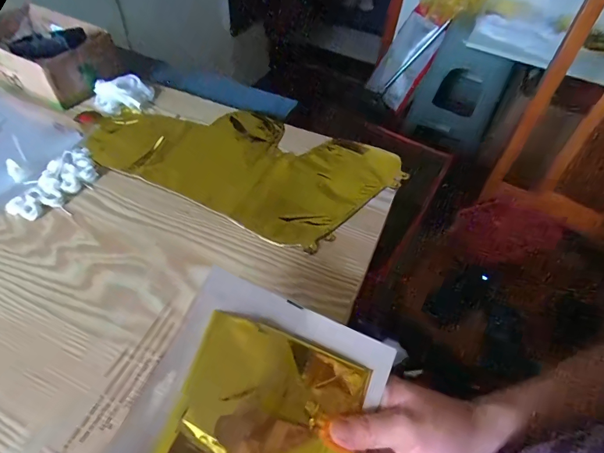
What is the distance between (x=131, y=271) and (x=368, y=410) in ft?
0.871

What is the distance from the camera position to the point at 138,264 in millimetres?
377

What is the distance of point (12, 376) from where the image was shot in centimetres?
30.3

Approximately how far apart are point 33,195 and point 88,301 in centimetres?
17.0

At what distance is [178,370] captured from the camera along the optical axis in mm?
290

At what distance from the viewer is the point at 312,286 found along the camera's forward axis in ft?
1.221

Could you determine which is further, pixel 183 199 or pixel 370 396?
pixel 183 199

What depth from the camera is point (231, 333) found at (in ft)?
0.892

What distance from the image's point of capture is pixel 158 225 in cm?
40.9

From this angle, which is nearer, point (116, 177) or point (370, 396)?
point (370, 396)

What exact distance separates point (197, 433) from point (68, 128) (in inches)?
19.17

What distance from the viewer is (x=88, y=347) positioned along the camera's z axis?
0.320 metres

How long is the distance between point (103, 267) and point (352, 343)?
0.869 feet

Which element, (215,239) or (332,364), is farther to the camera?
(215,239)

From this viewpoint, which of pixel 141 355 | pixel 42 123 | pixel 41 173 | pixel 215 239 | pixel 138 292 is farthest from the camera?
pixel 42 123

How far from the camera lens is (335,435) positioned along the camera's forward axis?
0.258 m

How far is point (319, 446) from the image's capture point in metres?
0.260

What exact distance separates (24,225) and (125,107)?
0.236 m

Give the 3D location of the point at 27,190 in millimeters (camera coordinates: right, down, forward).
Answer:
(-327, -43, 426)

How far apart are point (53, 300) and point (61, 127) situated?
298mm

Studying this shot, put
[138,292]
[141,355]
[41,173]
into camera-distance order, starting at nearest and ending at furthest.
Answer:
[141,355] < [138,292] < [41,173]

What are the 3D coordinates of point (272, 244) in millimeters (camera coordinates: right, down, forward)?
(-33, 20, 402)

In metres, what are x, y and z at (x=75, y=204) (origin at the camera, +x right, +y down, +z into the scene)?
(-0.270, -0.027, 0.427)
